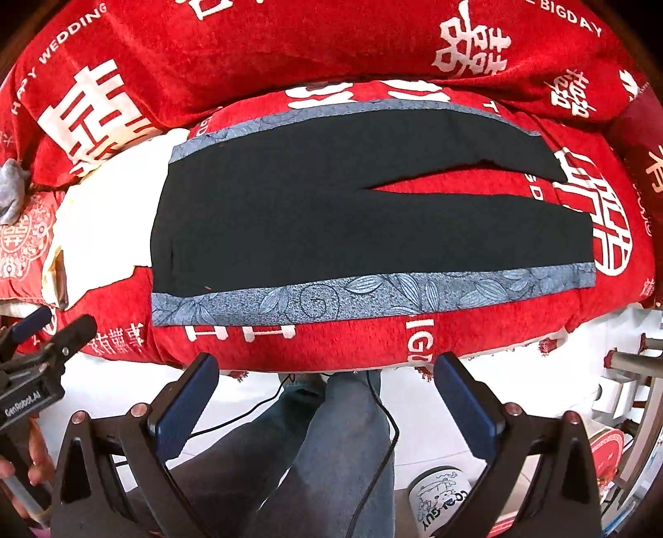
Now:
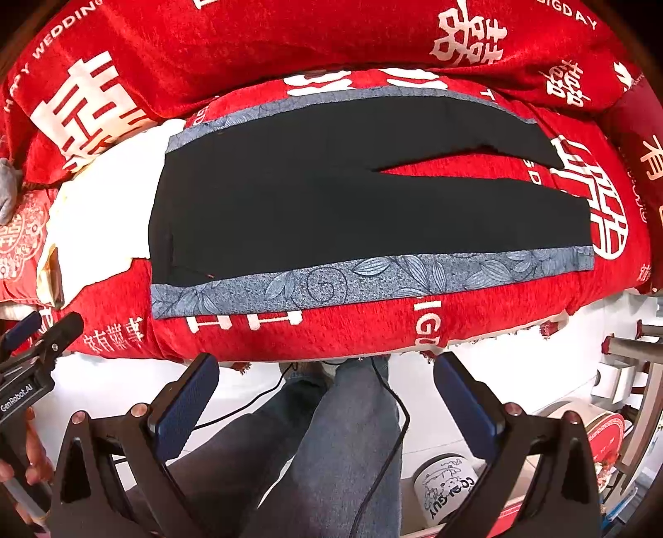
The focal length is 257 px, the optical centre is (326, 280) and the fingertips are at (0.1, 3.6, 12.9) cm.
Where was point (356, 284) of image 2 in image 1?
[348, 301]
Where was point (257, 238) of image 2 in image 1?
[253, 253]
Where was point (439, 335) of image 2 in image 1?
[431, 352]
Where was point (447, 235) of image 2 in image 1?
[442, 254]
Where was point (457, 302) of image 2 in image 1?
[450, 321]
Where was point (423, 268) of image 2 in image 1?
[416, 287]
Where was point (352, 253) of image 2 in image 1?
[344, 270]
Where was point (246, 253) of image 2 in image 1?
[243, 267]
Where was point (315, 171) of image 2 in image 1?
[312, 187]
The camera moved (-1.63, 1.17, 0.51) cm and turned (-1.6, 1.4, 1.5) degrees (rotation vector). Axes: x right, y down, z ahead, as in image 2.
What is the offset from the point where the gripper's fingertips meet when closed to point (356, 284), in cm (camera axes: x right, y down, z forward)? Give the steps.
Same point in image 1: (348, 301)
Lens distortion: too large to triangulate
Depth: about 30.4 cm
Right of the camera = (x - centre x) * depth / focal length = (356 - 326) * 30.4 / 257 = 3.5 cm
Down from the camera = (y - centre y) * depth / focal length = (284 - 280) * 30.4 / 257 = 0.5 cm
From the fingertips = (right, down, depth) - fingertips = (3.5, 0.5, 30.4) - (0.1, 3.6, 12.9) = (3.4, -3.1, 17.5) cm
Would closing now pinch that exact spot? no
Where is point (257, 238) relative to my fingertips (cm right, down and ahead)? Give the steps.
Same point in image 1: (253, 253)
Lens distortion: small
Without the rotation = (253, 253) rotated by (1.6, -1.4, -1.5) degrees = (245, 248)
Parallax in x = 245 - 257 = -12 px
Pixels from centre = 245 - 326 = -81 px
Depth = (focal length * move right - pixels from centre * move ahead) / parallax = (257 * (-1.63) - (-81) * 0.51) / (-12) = (-418.91 - (-41.31)) / (-12) = -377.6 / (-12) = 31.5 cm
Right of the camera: about -8.8 cm
Down from the camera: about -5.4 cm
From the fingertips = (right, down, depth) - fingertips = (-8.8, -5.4, 31.5) - (0.1, 3.6, 12.9) = (-8.9, -9.0, 18.6) cm
Would closing now pinch that exact spot? no
